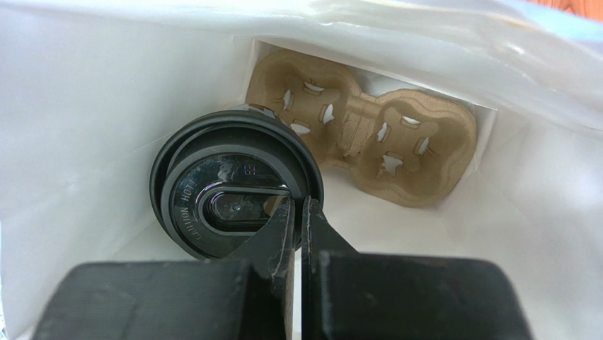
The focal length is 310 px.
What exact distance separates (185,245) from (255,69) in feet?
0.573

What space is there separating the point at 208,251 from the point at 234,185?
0.134 ft

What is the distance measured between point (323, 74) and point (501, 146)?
0.159 m

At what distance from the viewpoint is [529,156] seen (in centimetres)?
20.6

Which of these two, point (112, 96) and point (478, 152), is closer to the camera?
point (112, 96)

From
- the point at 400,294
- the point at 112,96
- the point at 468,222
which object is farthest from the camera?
the point at 468,222

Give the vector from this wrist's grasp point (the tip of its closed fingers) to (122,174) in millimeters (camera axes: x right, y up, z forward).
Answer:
(-88, 14, 3)

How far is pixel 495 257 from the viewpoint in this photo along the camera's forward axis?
20.9 cm

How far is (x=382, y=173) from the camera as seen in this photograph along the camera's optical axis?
0.319 m

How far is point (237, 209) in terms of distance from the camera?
15.5 centimetres

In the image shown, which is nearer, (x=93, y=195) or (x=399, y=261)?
(x=399, y=261)

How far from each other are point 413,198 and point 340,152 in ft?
0.285

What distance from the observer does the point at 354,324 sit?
0.098 ft

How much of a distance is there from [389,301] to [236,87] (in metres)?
0.245

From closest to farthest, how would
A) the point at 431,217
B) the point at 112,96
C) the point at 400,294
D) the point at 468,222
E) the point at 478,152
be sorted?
the point at 400,294, the point at 112,96, the point at 468,222, the point at 478,152, the point at 431,217

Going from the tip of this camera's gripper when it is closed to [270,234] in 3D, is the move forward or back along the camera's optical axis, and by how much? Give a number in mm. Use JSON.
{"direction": "back", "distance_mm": 54}

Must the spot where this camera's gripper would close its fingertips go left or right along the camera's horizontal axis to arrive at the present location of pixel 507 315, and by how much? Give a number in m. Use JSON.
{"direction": "right", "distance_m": 0.022}

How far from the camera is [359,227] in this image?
0.894ft

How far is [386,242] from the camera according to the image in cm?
26.2

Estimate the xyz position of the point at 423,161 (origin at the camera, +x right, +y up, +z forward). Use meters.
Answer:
(0.133, 0.007, 0.323)

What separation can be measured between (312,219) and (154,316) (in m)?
0.082

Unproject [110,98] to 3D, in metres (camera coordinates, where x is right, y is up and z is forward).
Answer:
(-0.080, 0.030, 0.129)

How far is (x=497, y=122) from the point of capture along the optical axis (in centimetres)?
25.7

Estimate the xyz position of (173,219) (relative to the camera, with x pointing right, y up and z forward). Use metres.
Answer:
(-0.062, -0.025, 0.151)

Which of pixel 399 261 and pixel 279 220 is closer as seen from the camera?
pixel 399 261

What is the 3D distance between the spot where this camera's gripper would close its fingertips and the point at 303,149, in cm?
2.7

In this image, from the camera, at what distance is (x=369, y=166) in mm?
313
